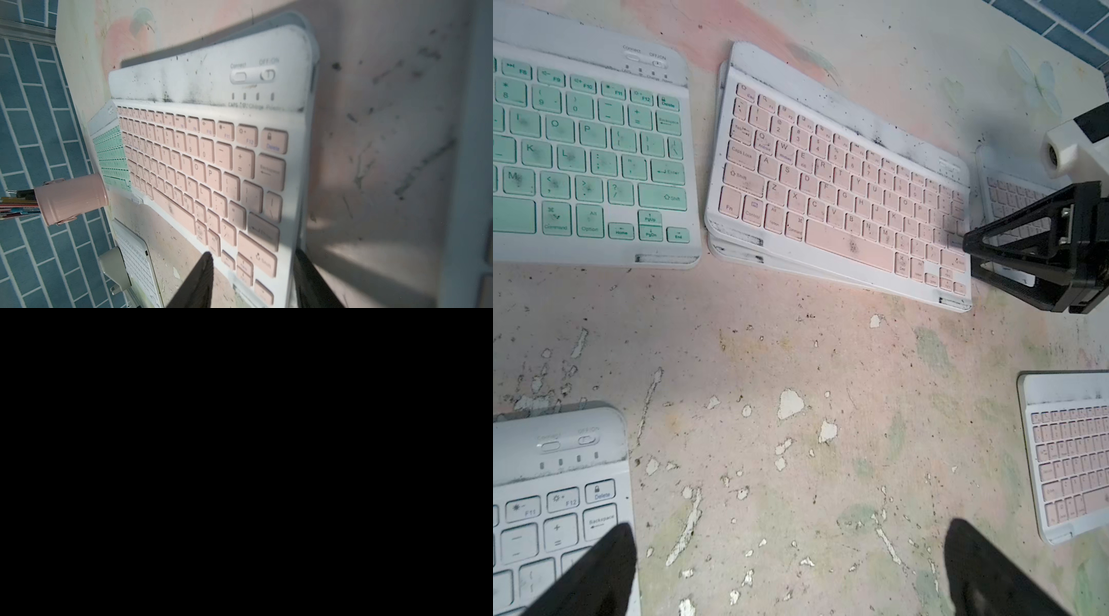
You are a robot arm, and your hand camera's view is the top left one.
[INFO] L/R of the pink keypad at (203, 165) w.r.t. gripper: left
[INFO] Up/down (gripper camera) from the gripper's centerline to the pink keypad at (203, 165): up
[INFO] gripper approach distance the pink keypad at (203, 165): 4.3 centimeters
